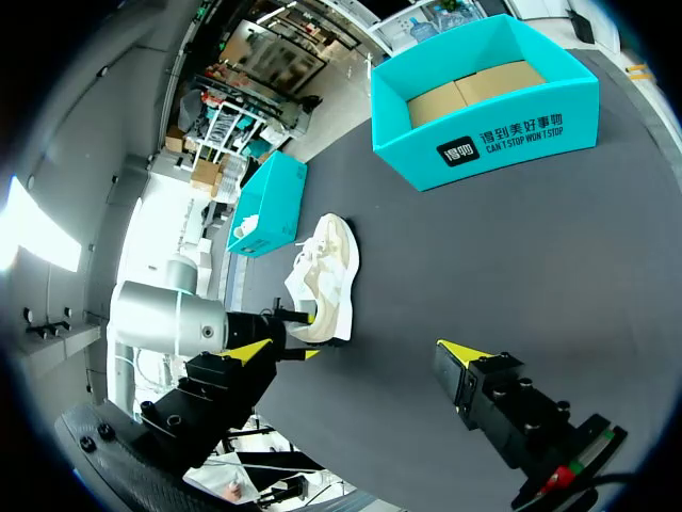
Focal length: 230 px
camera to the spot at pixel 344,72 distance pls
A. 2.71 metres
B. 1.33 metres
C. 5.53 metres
A. 2.71 metres
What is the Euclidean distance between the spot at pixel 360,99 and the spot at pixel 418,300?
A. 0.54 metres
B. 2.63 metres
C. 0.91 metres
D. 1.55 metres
B. 2.63 metres
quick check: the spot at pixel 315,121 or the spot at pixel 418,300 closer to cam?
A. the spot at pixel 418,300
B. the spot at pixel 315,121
A. the spot at pixel 418,300
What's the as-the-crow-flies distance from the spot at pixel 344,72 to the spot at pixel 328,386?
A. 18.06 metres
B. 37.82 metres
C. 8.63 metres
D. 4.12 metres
D. 4.12 metres
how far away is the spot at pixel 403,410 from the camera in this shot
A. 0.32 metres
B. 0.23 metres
A. 0.32 metres
